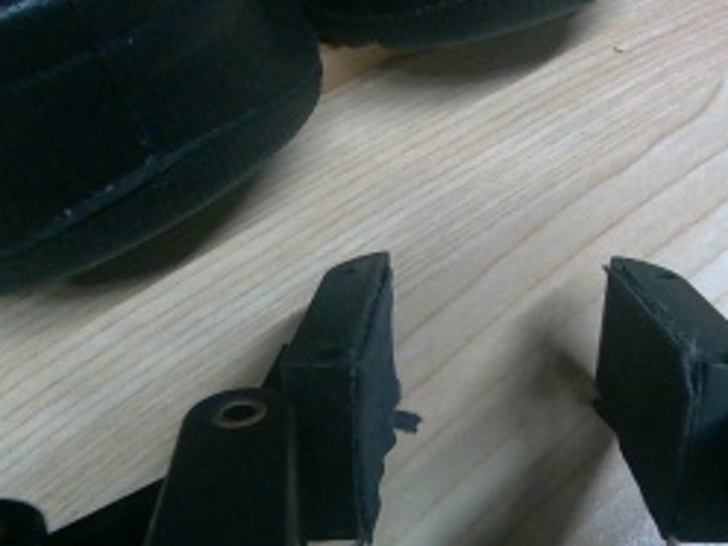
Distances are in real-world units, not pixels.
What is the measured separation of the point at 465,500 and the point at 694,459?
0.129ft

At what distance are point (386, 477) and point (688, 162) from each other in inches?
3.52

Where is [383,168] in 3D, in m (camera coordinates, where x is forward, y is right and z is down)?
(0.130, 0.004, -0.021)

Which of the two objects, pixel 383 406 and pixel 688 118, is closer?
pixel 383 406

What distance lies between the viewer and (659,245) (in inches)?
4.64

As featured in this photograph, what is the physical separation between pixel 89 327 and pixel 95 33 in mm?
56

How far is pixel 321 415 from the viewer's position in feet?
0.232

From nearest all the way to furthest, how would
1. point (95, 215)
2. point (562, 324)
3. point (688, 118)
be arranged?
point (95, 215), point (562, 324), point (688, 118)

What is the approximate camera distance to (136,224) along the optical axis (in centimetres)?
9.4

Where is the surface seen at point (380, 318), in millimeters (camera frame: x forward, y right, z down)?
(84, 2, 6)

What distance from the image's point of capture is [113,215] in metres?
0.091

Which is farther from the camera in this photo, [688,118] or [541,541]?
[688,118]

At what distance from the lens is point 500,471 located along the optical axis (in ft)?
0.325

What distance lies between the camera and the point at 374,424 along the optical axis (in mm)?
77

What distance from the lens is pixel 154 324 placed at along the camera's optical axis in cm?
11.6

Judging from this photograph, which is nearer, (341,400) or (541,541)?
(341,400)

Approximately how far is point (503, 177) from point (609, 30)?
0.173 ft

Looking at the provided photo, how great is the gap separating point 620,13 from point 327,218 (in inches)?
3.57

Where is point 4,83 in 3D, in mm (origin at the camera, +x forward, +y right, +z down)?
(78, -40, -21)

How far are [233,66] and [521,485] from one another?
7.6 cm

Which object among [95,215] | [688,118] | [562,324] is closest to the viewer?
[95,215]

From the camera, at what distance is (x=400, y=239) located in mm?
122

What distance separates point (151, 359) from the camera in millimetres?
113
